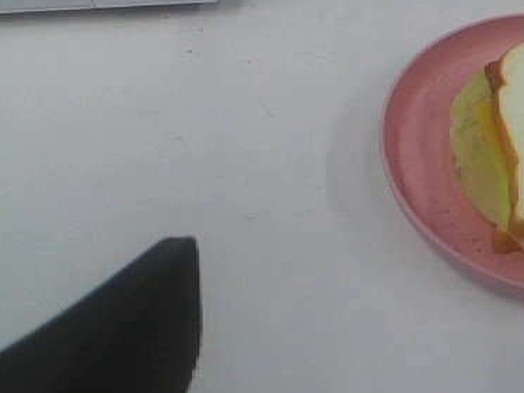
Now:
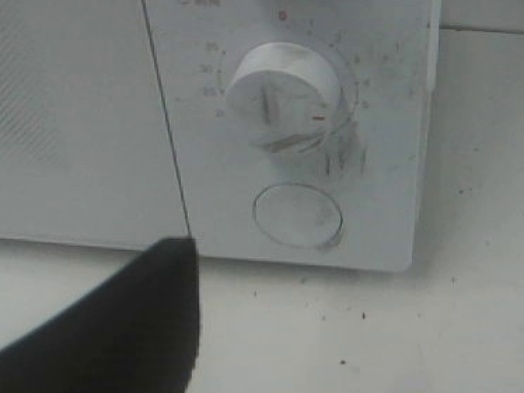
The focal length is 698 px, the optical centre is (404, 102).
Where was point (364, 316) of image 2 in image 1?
[202, 31]
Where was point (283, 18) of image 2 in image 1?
out of view
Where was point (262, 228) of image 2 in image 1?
out of view
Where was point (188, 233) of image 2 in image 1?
out of view
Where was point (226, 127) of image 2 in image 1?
out of view
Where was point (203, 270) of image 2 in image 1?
[105, 18]
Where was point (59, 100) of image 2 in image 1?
out of view
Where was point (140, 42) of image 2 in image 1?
out of view
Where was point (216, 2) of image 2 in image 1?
out of view
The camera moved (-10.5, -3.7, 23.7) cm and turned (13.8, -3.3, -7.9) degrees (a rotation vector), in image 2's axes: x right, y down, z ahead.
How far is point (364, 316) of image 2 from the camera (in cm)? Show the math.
In image 1: (202, 31)
Lens distortion: small
Corrected for the turn = (202, 31) rotated by (-13.8, 3.3, 7.9) degrees = (245, 175)
Disparity in y = 175 - 316 = -141 px
Pixels from centre = 175 - 102 = 73 px
Depth = (focal length * move down - pixels from centre * move ahead) / disparity = (698 * (-3.7) - 73 * 23.7) / (-141) = (-2582.6 - 1730.1) / (-141) = -4312.7 / (-141) = 30.6 cm
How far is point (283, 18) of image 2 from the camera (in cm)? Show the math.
In image 1: out of view, so can't triangulate
Depth by eye: about 23.2 cm
